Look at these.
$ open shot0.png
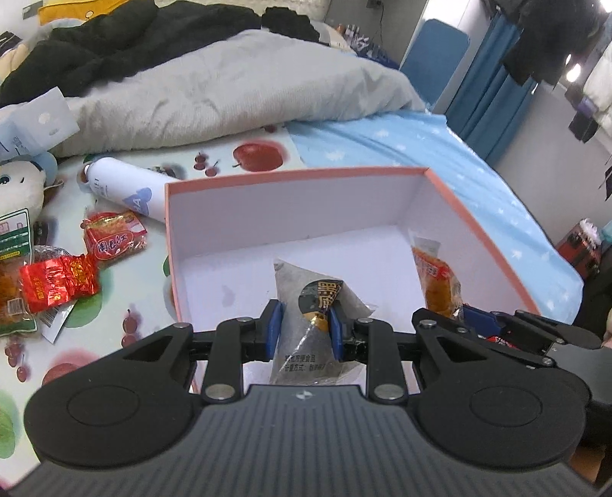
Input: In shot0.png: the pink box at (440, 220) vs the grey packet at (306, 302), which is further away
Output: the pink box
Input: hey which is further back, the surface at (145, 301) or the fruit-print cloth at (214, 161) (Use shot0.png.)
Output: the fruit-print cloth at (214, 161)
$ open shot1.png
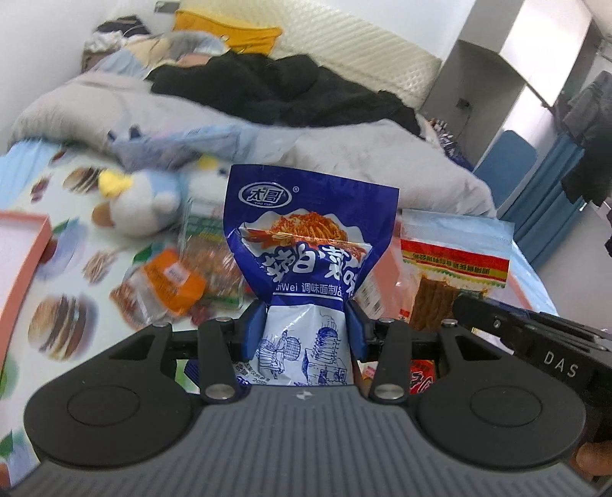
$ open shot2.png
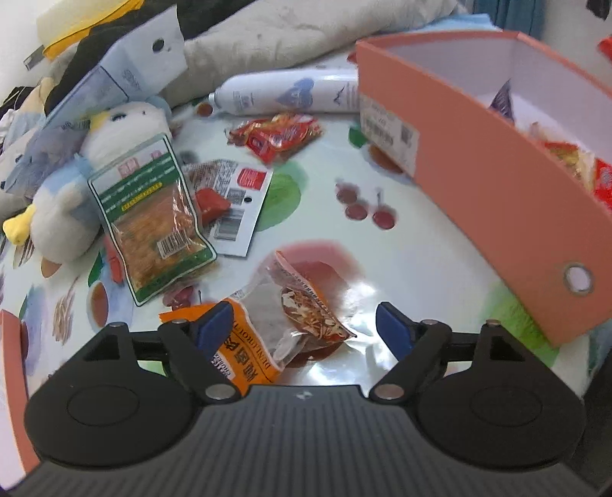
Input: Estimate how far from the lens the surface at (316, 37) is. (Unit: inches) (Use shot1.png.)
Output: 57.9 inches
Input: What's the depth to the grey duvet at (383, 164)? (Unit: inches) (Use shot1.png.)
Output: 27.9 inches
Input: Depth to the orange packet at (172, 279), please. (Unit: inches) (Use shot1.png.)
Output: 13.3 inches
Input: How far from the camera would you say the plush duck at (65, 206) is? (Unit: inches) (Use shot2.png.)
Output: 8.3 inches
